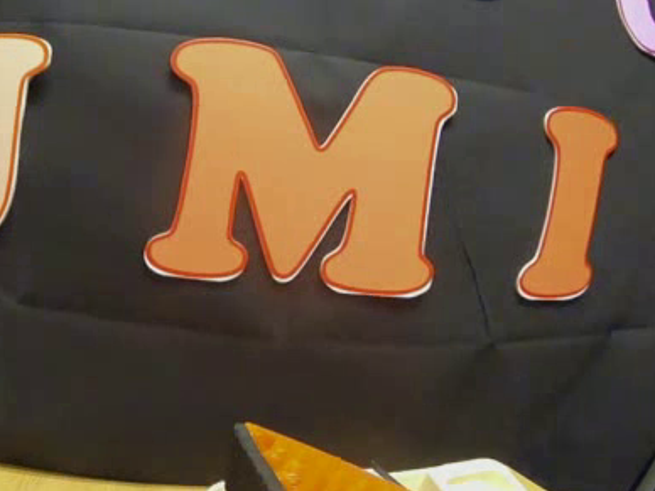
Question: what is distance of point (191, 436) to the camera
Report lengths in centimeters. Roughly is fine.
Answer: 68

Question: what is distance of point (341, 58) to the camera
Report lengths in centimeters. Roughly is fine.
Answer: 62

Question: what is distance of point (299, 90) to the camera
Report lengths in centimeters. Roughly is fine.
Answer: 61

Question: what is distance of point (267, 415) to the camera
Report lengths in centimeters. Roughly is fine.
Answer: 69

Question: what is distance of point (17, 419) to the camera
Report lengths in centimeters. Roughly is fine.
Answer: 61

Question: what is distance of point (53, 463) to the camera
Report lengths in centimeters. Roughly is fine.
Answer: 65

